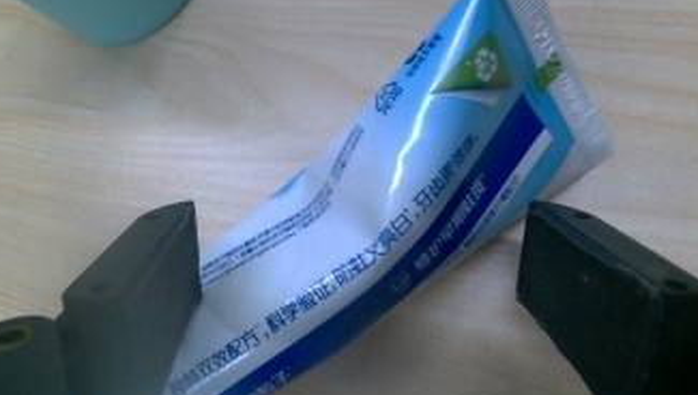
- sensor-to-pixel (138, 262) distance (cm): 6.9
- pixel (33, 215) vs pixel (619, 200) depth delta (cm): 4.0
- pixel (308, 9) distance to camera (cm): 15.3
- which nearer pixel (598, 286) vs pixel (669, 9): pixel (598, 286)
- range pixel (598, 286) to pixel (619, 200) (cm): 5.3
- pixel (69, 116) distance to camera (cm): 16.6
